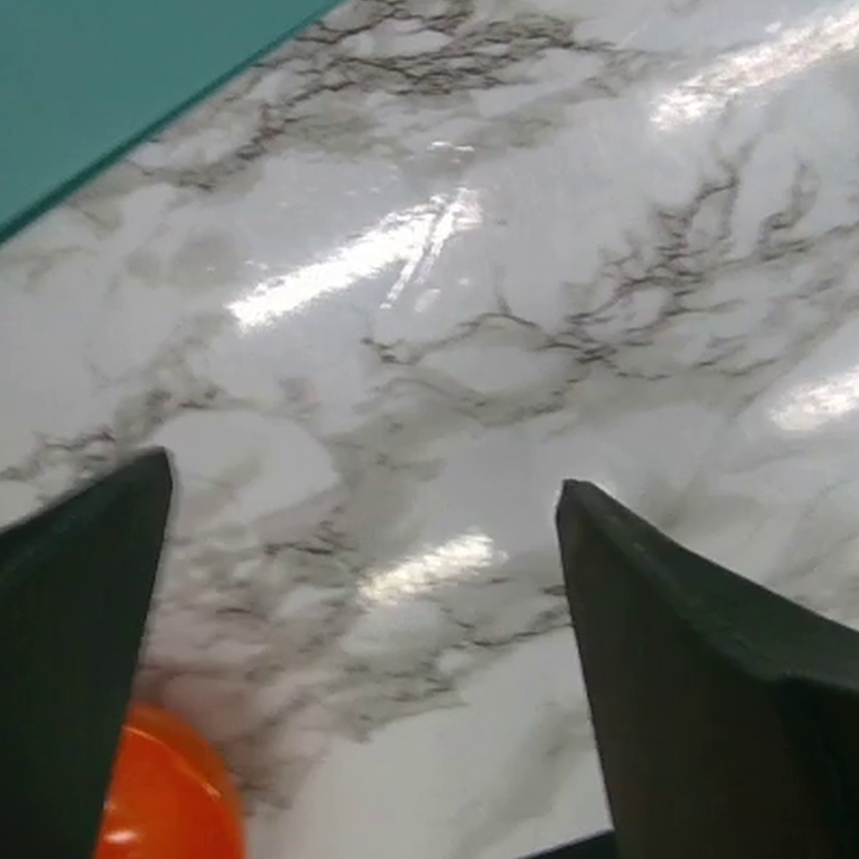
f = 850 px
- From the camera, how far is the folder seen at (9, 44) (centimeters)?
= 31.7
- how far left-right is the folder seen at (9, 44) relative to the hand
Use centimeters. Use signs: + is right.
= -14.2
